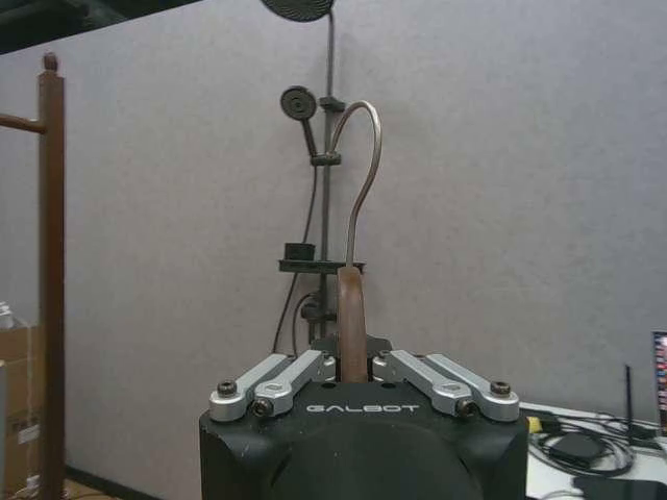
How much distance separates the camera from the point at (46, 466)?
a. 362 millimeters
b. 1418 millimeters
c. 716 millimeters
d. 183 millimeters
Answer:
c.
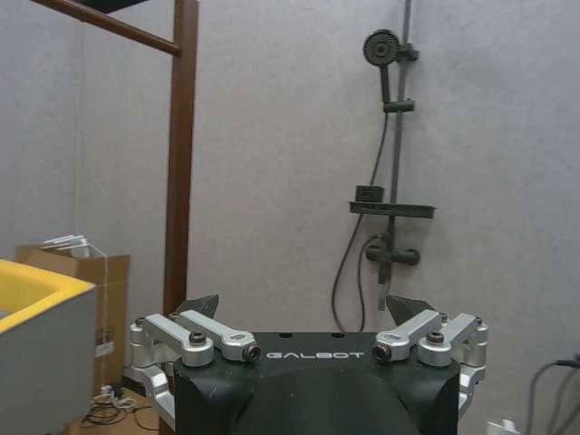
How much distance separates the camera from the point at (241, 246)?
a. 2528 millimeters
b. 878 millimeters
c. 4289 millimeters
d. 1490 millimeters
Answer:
d.
